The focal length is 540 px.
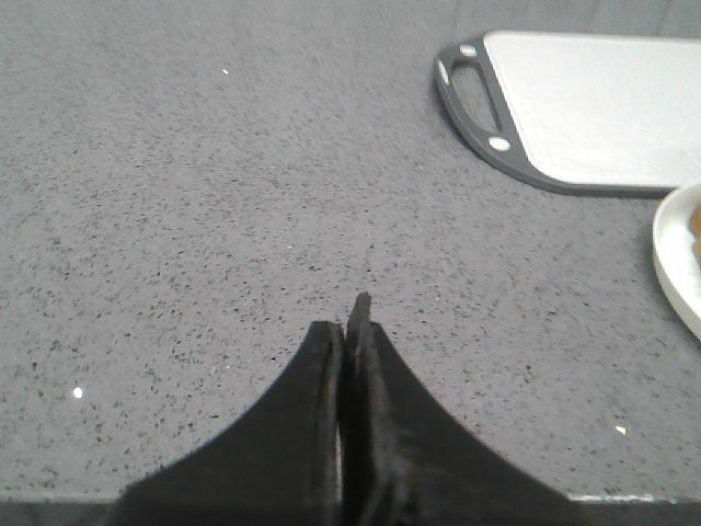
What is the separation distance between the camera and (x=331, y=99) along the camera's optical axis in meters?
0.453

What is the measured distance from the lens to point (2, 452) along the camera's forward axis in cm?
22.9

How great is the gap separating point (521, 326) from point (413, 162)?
6.01 inches

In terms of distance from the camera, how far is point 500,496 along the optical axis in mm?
59

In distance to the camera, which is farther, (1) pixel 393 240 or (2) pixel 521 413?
(1) pixel 393 240

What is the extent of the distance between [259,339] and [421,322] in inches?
3.40

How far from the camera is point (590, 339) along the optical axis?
0.288m

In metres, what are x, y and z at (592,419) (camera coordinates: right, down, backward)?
(0.113, 0.085, -0.255)

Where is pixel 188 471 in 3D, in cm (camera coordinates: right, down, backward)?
(-1.9, 2.7, -6.2)

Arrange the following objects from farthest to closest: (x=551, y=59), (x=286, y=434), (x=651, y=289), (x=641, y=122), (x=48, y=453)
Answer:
(x=551, y=59)
(x=641, y=122)
(x=651, y=289)
(x=48, y=453)
(x=286, y=434)

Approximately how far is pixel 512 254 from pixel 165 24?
0.413 metres

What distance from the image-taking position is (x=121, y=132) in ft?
1.318

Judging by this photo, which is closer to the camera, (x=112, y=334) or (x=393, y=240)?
(x=112, y=334)

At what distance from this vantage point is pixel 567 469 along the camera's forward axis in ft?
0.776

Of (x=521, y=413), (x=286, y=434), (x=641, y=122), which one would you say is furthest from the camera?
(x=641, y=122)

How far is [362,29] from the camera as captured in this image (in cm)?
55.3

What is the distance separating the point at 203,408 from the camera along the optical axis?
0.248 m

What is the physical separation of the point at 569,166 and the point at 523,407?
202 mm

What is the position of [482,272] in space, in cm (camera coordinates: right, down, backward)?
(7.8, 2.0, -31.9)

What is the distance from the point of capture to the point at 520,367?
0.273 metres

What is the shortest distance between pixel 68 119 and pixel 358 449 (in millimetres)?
404

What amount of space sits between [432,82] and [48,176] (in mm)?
315

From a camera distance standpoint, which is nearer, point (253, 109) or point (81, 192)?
point (81, 192)
